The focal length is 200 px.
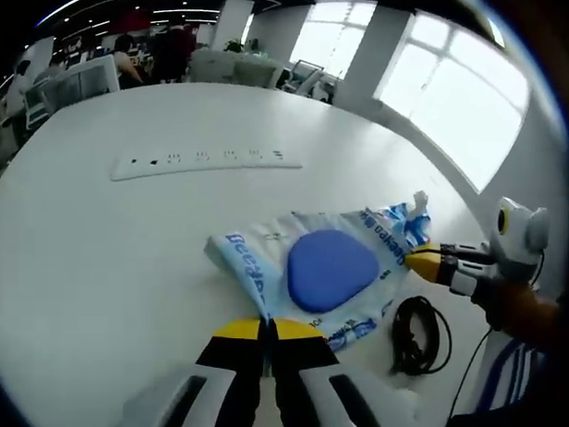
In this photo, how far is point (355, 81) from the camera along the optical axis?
2.317 metres

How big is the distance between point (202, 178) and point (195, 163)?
0.124 ft

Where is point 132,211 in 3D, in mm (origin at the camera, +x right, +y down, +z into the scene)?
(-171, -6, 173)

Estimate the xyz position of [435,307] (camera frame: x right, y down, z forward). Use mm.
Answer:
(227, 133, 201)

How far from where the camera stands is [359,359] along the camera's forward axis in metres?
0.139

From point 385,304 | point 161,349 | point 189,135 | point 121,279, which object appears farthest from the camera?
point 189,135

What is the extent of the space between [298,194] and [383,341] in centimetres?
21.2

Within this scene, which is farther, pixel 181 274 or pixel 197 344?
pixel 181 274

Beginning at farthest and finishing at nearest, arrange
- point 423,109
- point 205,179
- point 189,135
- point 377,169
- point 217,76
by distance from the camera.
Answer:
point 423,109 → point 217,76 → point 377,169 → point 189,135 → point 205,179

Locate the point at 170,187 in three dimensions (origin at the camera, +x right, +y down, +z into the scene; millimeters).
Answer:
(-140, -34, 212)

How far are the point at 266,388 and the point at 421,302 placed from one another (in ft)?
0.719

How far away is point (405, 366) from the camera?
0.439ft

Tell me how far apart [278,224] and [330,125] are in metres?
0.443

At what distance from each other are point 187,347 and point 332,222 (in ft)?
0.642

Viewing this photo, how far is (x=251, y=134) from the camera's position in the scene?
0.347 metres

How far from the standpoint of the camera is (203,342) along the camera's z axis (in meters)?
0.119

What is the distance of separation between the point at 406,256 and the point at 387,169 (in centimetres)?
31.3

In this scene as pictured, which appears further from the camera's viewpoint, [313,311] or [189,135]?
[189,135]

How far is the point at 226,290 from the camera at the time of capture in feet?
0.509

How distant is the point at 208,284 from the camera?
0.153 m

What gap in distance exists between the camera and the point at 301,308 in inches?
5.91

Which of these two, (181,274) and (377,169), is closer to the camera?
(181,274)

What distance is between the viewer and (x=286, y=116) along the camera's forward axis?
1.527 feet
